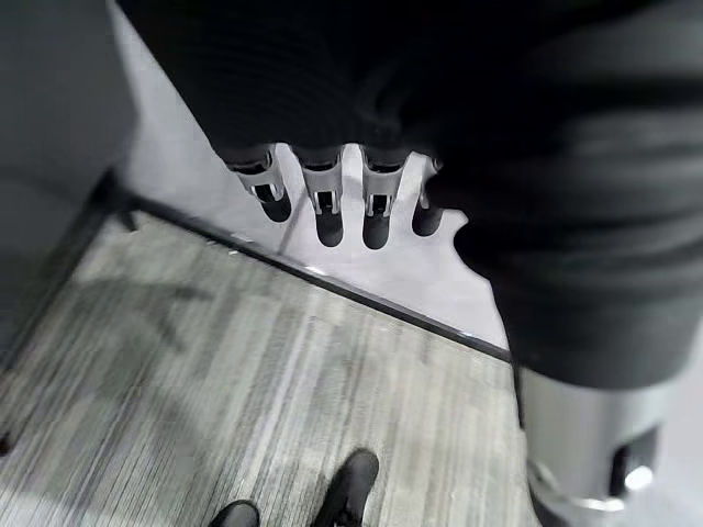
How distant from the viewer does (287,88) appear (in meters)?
0.068

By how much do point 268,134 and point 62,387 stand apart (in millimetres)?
610

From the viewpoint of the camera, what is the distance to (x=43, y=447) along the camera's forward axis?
1.536 ft

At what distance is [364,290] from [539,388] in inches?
27.28

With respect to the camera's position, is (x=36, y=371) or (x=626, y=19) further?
(x=36, y=371)

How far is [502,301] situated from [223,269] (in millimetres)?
641

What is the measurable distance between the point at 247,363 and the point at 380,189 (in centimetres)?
53.9

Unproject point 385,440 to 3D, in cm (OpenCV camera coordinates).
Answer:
(5.1, 31.0, 67.6)

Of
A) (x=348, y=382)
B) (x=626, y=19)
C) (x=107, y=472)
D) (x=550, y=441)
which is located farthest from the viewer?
(x=348, y=382)

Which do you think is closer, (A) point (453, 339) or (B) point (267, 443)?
(B) point (267, 443)

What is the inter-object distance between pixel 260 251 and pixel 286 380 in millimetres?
252

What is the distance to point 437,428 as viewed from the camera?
28.94 inches

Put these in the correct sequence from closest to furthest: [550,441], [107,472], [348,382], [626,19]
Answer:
[626,19] → [550,441] → [107,472] → [348,382]

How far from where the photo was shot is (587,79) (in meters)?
0.044

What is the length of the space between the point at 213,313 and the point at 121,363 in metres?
0.152

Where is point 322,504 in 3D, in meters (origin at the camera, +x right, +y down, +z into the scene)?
(-0.063, 0.382, 0.593)

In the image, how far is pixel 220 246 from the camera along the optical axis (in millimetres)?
660

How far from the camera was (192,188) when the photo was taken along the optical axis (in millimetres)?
594

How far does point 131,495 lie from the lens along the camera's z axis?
491 millimetres

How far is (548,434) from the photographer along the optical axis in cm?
8.0

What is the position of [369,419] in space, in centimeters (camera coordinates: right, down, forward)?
(2.1, 26.9, 67.7)

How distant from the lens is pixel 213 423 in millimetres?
562
